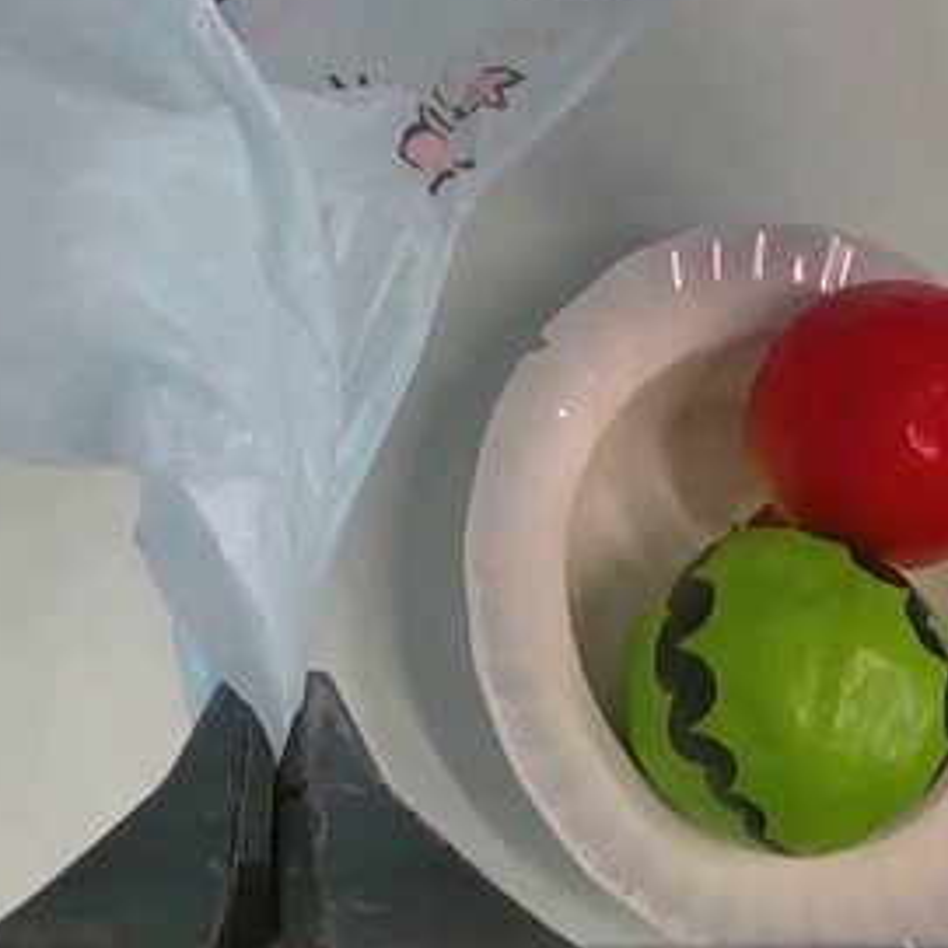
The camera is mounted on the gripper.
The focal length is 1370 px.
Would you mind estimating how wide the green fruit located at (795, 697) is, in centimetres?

7.7 centimetres wide.

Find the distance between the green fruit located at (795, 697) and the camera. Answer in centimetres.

31.9 centimetres or so.

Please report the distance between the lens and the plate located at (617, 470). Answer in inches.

I'd say 15.2 inches.

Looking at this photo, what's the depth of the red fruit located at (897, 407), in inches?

Close to 13.4 inches.

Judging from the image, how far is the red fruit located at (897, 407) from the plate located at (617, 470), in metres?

Just about 0.077 metres.

